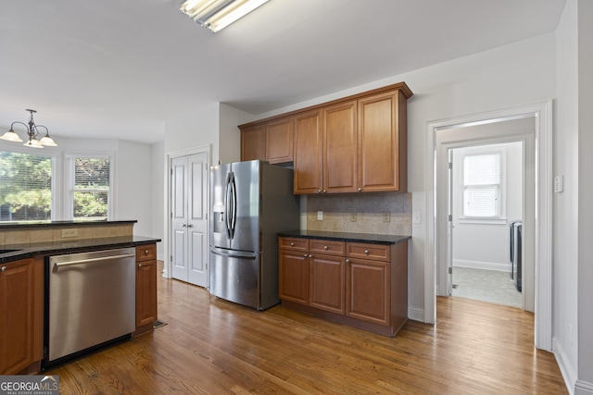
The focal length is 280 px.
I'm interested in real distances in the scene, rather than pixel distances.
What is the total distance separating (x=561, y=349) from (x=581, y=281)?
2.54 feet

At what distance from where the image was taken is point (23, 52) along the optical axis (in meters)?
2.67

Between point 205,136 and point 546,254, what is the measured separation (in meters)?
4.28

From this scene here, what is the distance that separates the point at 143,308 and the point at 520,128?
461 cm

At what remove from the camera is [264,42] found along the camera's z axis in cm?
255

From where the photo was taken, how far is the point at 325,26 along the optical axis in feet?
7.60

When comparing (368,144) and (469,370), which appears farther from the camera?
(368,144)

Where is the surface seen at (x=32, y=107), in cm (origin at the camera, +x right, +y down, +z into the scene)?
(-405, -138, 428)

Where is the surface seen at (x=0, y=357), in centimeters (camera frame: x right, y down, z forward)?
(-186, 101, 175)

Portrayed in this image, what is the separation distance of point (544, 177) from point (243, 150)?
11.8 ft

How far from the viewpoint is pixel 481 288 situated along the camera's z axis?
4.20m

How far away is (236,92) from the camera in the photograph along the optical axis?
3.73 meters

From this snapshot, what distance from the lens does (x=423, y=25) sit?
91.7 inches

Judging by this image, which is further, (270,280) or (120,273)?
(270,280)

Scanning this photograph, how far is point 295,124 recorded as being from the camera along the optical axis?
365 centimetres

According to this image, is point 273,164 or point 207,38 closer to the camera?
point 207,38

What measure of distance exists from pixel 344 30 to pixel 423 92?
121 cm

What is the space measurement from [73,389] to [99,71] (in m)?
3.06

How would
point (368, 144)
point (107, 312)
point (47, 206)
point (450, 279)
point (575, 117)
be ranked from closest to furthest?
point (575, 117), point (107, 312), point (368, 144), point (450, 279), point (47, 206)

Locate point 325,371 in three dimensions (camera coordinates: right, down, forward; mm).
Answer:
(219, 1307, 2090)

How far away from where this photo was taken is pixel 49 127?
17.7 feet

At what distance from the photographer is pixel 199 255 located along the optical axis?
436cm

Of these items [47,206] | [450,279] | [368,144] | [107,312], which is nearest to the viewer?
[107,312]
